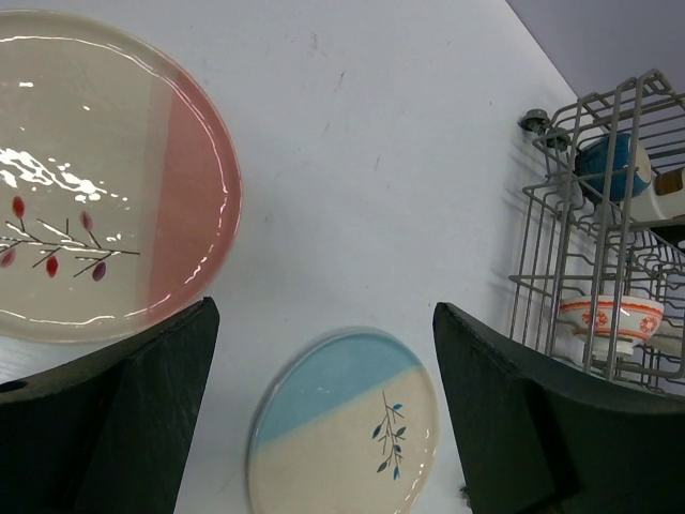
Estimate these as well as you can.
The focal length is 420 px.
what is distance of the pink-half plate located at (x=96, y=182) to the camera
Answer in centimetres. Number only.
28
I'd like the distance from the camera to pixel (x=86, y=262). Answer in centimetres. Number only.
27
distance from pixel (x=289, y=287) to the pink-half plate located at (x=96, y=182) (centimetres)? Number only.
16
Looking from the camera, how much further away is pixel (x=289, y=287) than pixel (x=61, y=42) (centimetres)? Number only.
10
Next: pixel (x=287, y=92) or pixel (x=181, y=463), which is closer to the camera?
pixel (x=181, y=463)
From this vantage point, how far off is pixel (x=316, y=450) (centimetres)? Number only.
36
